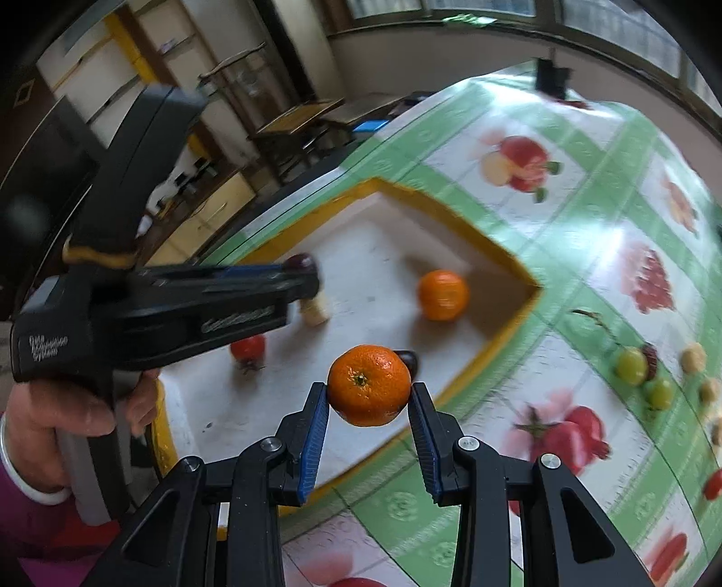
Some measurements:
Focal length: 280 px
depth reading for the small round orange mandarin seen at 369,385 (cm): 10.8
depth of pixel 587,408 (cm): 14.2
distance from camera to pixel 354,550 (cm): 14.3
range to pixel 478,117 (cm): 24.7
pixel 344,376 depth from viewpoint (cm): 11.1
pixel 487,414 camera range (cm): 16.4
